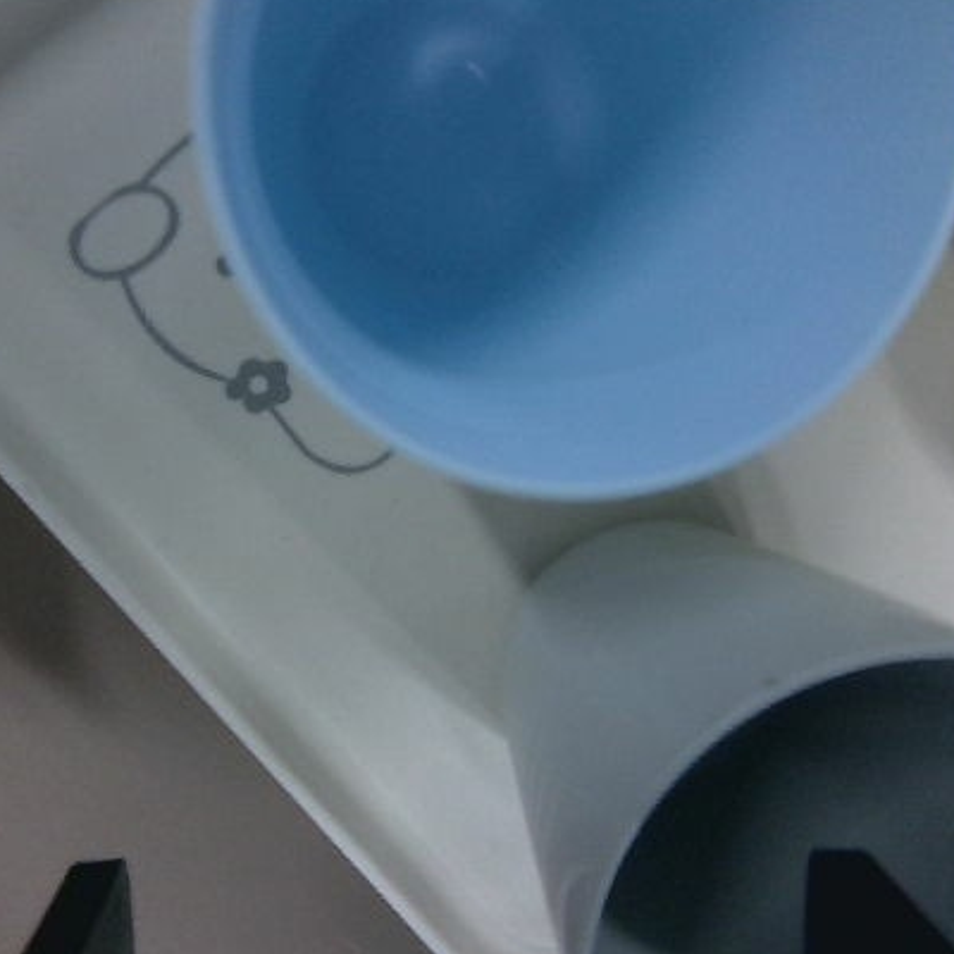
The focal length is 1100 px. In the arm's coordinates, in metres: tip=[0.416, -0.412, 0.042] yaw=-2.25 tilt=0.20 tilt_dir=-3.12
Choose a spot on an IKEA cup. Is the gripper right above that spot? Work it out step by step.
IKEA cup: at (499, 215)
Where the gripper would land: (415, 744)
Gap right in the picture ~ 0.012 m
Gap up in the picture ~ 0.093 m
Picture right, in the arm's axes = (cos(yaw), sin(yaw)) = (cos(-2.25), sin(-2.25)) = (-0.628, -0.778)
Picture up, in the arm's axes = (-sin(yaw), cos(yaw)) = (0.778, -0.628)
Move = gap right * picture right + gap up * picture up = 0.012 * (-0.628, -0.778) + 0.093 * (0.778, -0.628) = (0.065, -0.068) m
Target = tip + move = (0.416, -0.412) + (0.065, -0.068) = (0.481, -0.480) m
Length of the move = sqrt(0.065**2 + (-0.068)**2) = 0.094 m
Lined up (within 0.02 m)? 0.094 >= 0.02, so no
